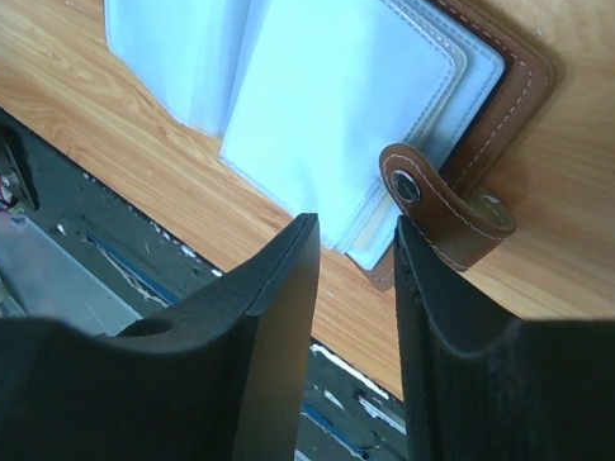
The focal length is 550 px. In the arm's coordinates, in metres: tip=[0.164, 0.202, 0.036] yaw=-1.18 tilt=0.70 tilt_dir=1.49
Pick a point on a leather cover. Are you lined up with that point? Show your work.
Leather cover: at (459, 214)
Where the gripper would land if lowered straight down: (379, 203)
Gap right in the image ~ 0.028 m
Gap up in the image ~ 0.013 m (as if seen from straight overhead; perspective puts the point's pixel below the landing spot)
Image right, in the arm's axes = (cos(yaw), sin(yaw)) = (cos(-1.18), sin(-1.18)) = (0.381, -0.925)
Image up, in the arm's axes = (-sin(yaw), cos(yaw)) = (0.925, 0.381)
Move = gap right * image right + gap up * image up = 0.028 * (0.381, -0.925) + 0.013 * (0.925, 0.381) = (0.023, -0.021) m
New position = tip + move = (0.164, 0.202) + (0.023, -0.021) = (0.187, 0.181) m
Length of the move = sqrt(0.023**2 + (-0.021)**2) = 0.031 m
Lined up (within 0.02 m)? 0.031 >= 0.02, so no
